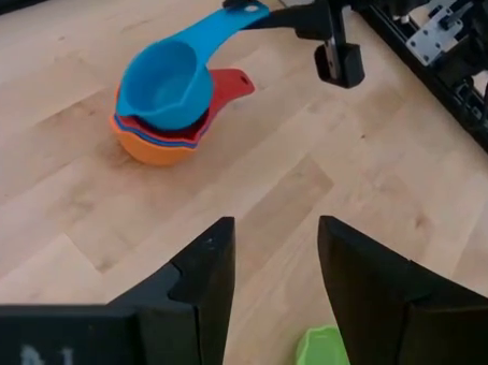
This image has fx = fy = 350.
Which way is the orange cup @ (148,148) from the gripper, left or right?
I'd say left.
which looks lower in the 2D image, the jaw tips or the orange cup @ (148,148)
In the 2D image, the jaw tips appear lower than the orange cup @ (148,148).
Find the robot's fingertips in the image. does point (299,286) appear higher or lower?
In the image, point (299,286) appears lower than the robot's fingertips.
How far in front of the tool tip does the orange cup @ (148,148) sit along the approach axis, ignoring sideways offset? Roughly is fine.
About 0.18 m along the axis.
